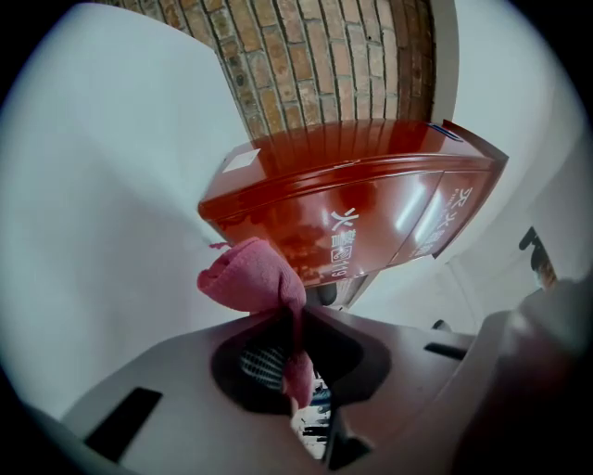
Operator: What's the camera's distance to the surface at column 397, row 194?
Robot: Roughly 14.0 cm
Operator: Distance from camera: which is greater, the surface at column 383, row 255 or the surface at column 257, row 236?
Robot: The surface at column 383, row 255
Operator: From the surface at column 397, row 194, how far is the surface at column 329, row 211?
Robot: Roughly 8.7 cm
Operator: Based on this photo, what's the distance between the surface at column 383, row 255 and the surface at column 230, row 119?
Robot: Roughly 48.2 cm
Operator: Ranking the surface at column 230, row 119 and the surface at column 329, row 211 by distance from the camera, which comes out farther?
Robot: The surface at column 230, row 119
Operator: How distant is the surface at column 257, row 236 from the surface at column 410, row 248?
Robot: Roughly 31.6 cm
